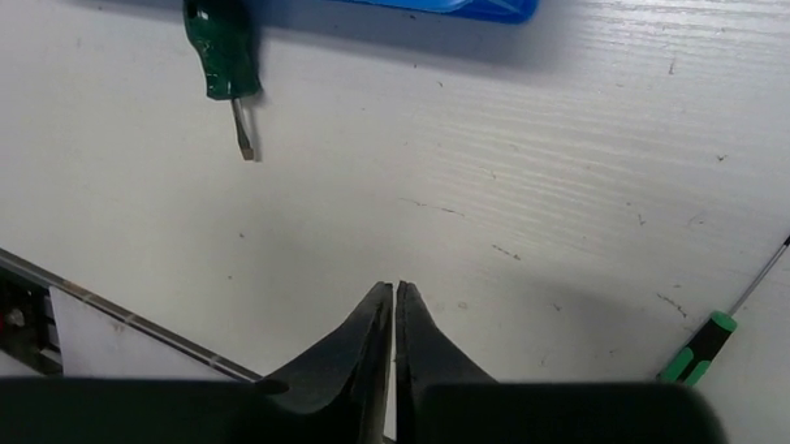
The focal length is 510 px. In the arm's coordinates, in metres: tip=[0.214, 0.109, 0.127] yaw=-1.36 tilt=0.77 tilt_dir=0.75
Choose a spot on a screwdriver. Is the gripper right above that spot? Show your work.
Screwdriver: pixel (217, 21)
Where the gripper would land: (510, 218)
Error right in the image ≈ -0.153 m
Error up in the image ≈ 0.096 m
Image right, in the arm's axes = (cos(yaw), sin(yaw)) = (cos(-1.36), sin(-1.36)) = (0.209, -0.978)
Image up, in the arm's axes = (-sin(yaw), cos(yaw)) = (0.978, 0.209)
Move = error right × image right + error up × image up = -0.153 × (0.209, -0.978) + 0.096 × (0.978, 0.209) = (0.062, 0.170) m
Goal = tip + move = (0.214, 0.109) + (0.062, 0.170) = (0.276, 0.279) m
Length of the move = √(0.062² + 0.170²) = 0.181 m
Lined up (within 0.02 m)? 0.181 ≥ 0.02, so no
